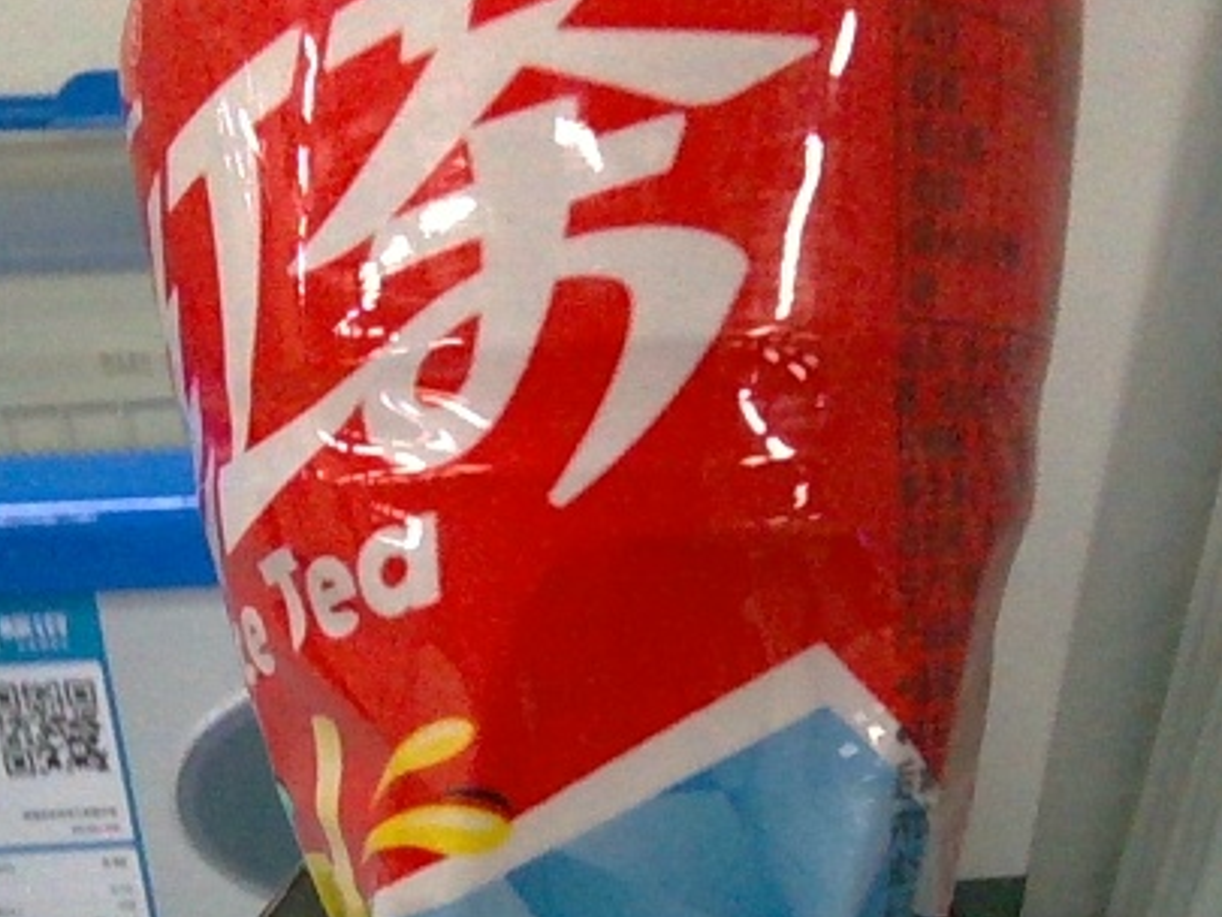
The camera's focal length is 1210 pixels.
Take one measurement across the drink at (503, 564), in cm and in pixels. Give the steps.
Real size ≈ 4.5 cm
Edge pixels: (221, 564), (1003, 564)
Size in the image = 1003 - 221 = 782 px
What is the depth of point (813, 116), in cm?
6.2
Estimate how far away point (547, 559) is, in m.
0.063
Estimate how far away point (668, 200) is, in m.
0.062
